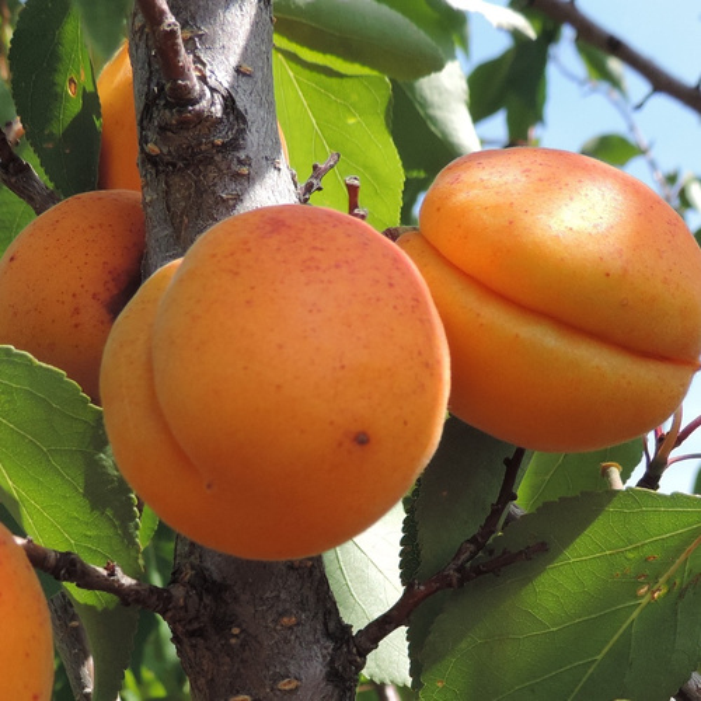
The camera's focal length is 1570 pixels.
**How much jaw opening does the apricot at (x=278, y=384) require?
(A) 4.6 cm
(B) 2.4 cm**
(A) 4.6 cm

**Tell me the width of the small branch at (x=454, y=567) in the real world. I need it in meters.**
0.004 m

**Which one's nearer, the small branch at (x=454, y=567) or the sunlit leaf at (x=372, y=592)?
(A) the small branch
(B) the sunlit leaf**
(A) the small branch

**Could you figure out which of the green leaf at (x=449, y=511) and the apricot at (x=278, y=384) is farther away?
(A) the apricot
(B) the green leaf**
(B) the green leaf

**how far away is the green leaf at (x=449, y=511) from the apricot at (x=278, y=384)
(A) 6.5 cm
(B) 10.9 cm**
(A) 6.5 cm

